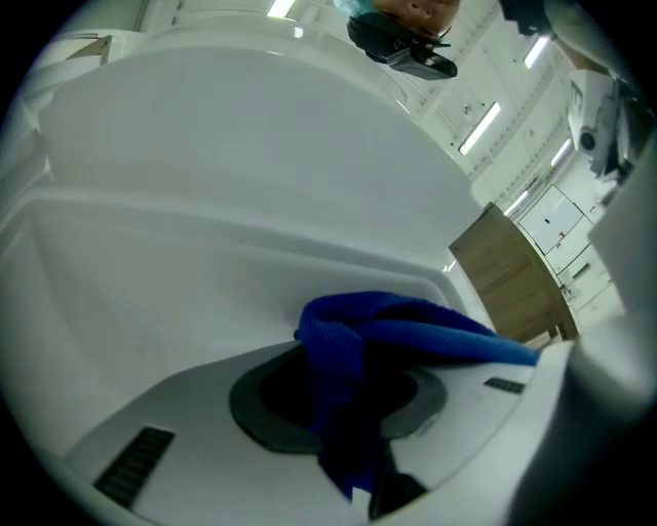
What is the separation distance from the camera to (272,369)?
2.28 inches

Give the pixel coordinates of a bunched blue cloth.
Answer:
(353,338)

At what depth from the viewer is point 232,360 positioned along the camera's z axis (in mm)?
62

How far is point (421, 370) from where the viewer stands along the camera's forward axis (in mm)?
54
